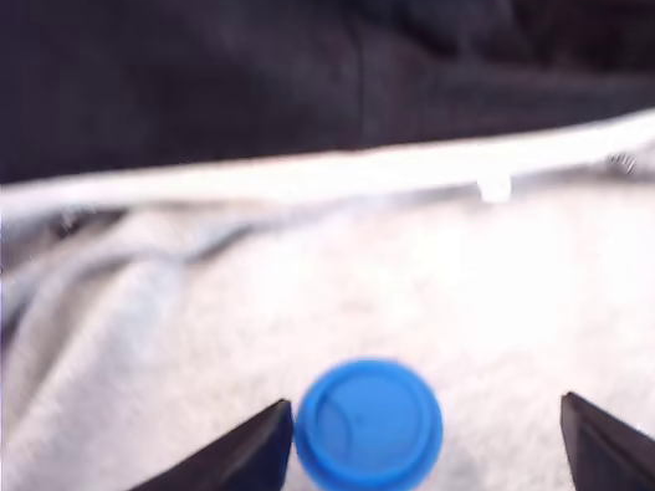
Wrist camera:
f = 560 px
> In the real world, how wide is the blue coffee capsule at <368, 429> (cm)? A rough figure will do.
~4 centimeters
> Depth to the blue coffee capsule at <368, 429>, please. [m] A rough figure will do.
~0.14 meters
